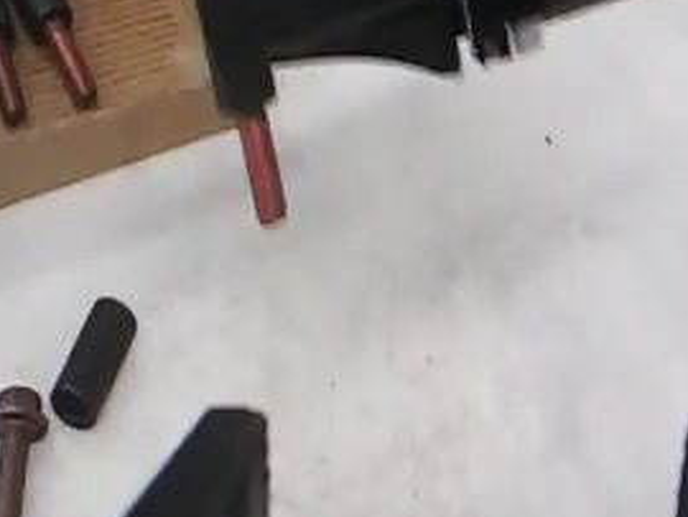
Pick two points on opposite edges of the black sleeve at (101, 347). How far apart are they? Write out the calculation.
Real span ≈ 3.9 cm
Endpoints: (65, 424), (122, 305)
Apparent span = √((122 - 65)² + (424 - 305)²) = 132 px
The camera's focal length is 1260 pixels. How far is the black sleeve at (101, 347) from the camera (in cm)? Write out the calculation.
Distance from the camera = focal length × real span / apparent span = 1260 × 3.9 / 132 = 37.2 cm
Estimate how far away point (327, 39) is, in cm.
31.6
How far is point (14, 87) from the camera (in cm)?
42.0
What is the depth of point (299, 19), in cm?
31.4
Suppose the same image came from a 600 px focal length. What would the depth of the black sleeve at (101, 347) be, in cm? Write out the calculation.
Distance from the camera = focal length × real span / apparent span = 600 × 3.9 / 132 = 17.7 cm
